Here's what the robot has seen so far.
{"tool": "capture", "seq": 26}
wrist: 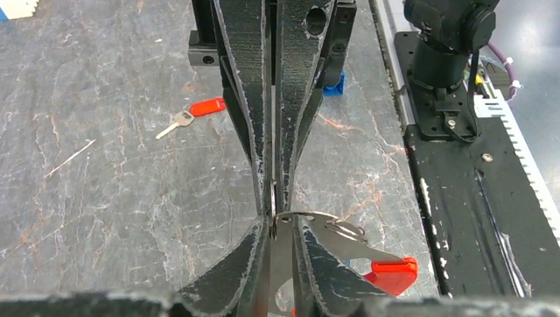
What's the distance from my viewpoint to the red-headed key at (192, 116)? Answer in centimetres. 47.6
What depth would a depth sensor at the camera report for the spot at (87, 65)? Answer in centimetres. 55.2
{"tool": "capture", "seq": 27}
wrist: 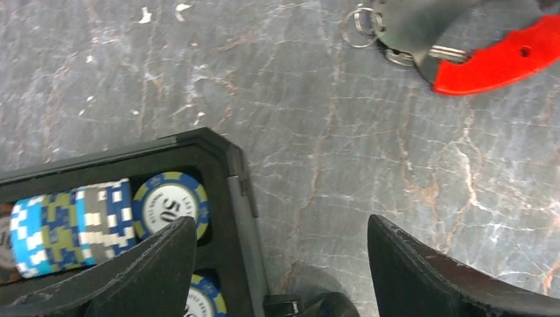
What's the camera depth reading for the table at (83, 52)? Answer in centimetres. 25.4
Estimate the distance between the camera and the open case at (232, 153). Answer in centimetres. 18.4
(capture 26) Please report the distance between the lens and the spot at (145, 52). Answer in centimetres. 56.3
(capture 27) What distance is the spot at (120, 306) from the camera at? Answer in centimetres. 7.9
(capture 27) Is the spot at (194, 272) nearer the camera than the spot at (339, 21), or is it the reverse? spot at (194, 272)
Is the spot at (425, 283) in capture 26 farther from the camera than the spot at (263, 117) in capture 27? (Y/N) Y
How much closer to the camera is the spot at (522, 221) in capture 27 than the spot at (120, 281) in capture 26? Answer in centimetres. 12.2
